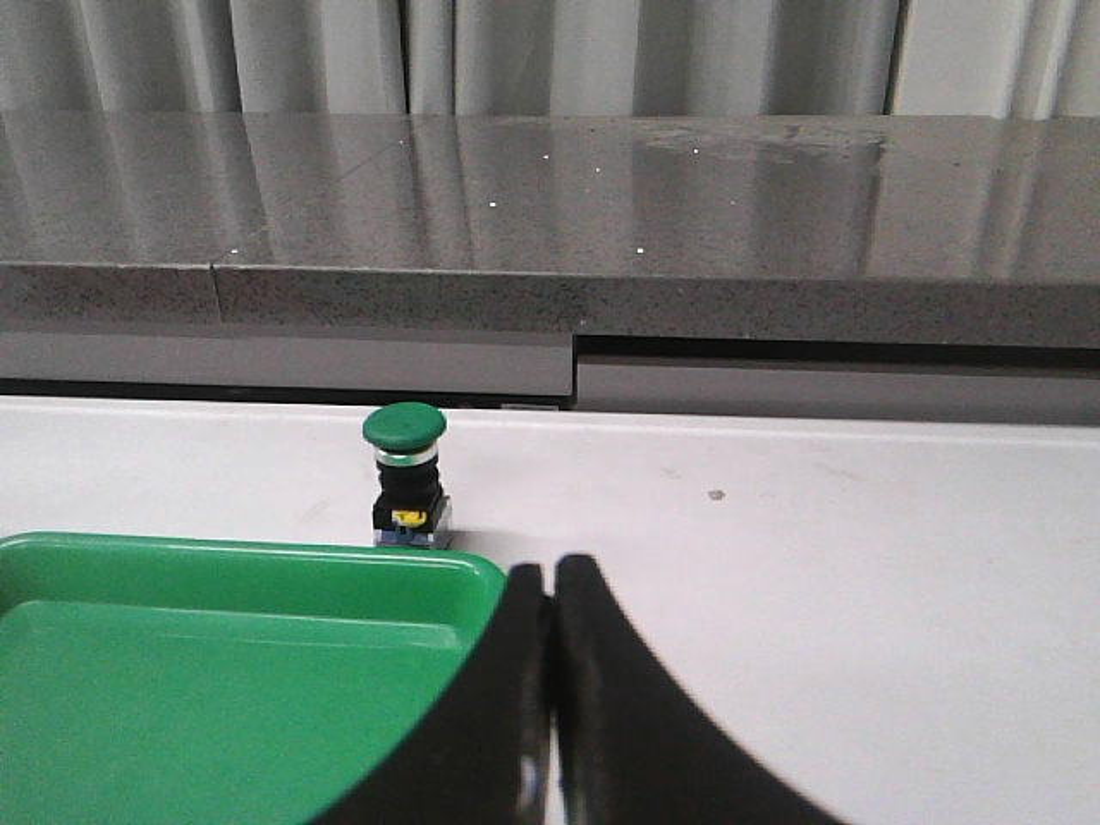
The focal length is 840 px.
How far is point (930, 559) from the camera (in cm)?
41.9
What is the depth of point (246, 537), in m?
0.441
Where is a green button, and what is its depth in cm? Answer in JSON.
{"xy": [399, 428], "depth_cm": 38.4}
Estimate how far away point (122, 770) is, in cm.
31.0
